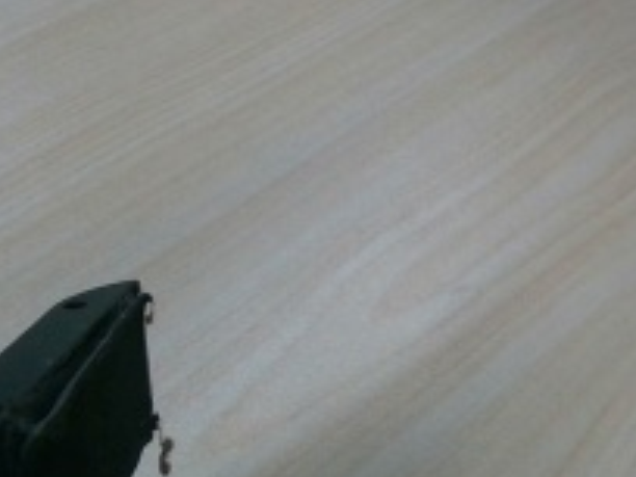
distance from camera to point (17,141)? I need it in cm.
17.0 centimeters
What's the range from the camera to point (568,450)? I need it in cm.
13.7 centimeters
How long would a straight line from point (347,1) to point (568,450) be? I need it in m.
0.142 meters
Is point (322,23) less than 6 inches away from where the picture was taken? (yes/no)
no
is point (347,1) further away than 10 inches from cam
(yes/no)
no
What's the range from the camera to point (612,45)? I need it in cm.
20.6 centimeters
